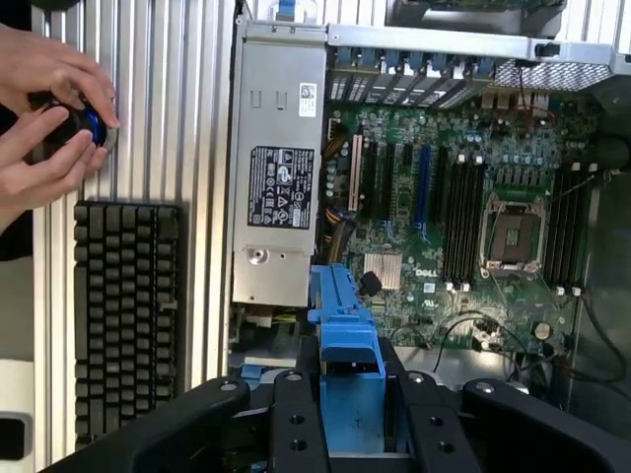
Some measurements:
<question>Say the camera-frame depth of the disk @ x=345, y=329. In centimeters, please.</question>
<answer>Looks like 12.7 cm.</answer>
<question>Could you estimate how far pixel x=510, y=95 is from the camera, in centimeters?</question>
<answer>Maybe 43.5 cm.</answer>
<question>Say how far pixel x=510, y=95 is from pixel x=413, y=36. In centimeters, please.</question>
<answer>Around 19.9 cm.</answer>
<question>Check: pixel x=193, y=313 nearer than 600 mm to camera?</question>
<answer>yes</answer>
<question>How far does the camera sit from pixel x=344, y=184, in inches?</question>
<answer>Somewhere near 18.1 in.</answer>
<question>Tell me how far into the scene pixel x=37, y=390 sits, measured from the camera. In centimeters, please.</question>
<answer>50.4 cm from the camera.</answer>
